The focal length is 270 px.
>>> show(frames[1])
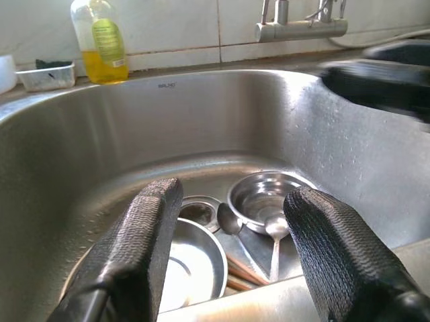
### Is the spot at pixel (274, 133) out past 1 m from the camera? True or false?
False

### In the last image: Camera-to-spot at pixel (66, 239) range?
0.392 m

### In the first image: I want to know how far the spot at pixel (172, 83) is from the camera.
0.494 m

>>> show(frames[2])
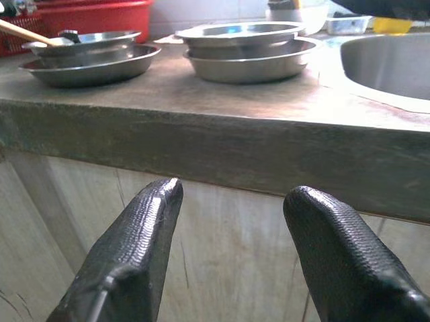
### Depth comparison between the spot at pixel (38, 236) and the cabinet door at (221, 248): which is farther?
The spot at pixel (38, 236)

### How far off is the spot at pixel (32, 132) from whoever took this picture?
0.341 m

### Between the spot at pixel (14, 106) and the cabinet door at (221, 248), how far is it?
0.311 m

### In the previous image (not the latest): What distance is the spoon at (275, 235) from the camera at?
0.381 m

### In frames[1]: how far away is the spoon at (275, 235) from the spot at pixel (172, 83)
0.314 m

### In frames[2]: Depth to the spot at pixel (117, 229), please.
0.066 m

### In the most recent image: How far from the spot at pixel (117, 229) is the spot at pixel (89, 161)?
0.293 m

